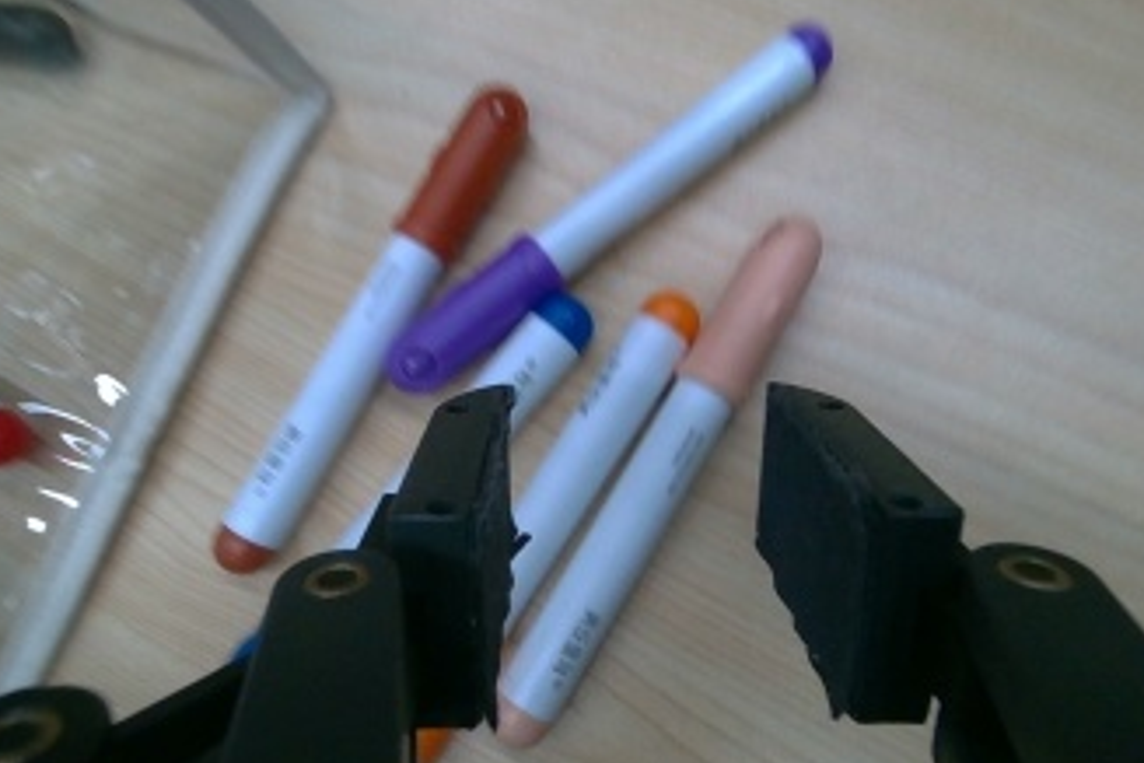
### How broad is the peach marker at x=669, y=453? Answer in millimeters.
Close to 13 millimeters.

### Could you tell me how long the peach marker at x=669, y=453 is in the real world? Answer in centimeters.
It comes to about 13.8 centimeters.

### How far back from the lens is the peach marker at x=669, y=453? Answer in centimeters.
I'd estimate 17.1 centimeters.

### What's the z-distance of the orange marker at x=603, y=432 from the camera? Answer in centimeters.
17.2 centimeters, roughly.

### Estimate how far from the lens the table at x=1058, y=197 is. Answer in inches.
It's about 7.3 inches away.

